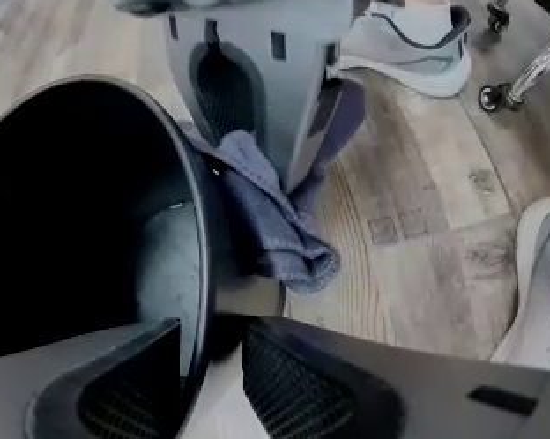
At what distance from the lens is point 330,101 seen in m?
0.113

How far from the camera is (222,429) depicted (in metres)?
0.283

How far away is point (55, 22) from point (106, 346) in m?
1.133

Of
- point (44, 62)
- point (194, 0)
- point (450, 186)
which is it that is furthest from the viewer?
point (44, 62)

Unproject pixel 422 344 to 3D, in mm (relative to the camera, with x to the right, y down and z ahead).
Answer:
(169, 141, 286)

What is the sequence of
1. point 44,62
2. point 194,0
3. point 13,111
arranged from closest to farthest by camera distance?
point 194,0, point 13,111, point 44,62

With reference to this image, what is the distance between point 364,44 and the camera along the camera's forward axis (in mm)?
321

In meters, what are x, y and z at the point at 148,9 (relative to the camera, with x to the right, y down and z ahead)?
(-0.045, -0.081, 0.076)

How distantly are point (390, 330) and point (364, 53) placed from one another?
353mm

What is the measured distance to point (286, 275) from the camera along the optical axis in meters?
0.145

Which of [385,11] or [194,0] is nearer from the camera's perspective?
[194,0]

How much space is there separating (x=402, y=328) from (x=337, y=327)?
74mm

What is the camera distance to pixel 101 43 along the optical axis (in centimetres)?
48.5

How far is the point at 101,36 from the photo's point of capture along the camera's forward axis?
1.623 feet

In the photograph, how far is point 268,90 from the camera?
0.342 ft

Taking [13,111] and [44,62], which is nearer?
[13,111]

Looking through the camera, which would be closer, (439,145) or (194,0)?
(194,0)

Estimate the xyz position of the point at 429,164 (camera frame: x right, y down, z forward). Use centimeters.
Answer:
(20.0, -6.5, 33.0)

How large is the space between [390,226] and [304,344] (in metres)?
0.272

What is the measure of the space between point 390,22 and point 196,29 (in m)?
0.289

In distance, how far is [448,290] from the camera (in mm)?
296

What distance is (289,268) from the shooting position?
14.5 cm

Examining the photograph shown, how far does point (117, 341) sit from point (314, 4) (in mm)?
119
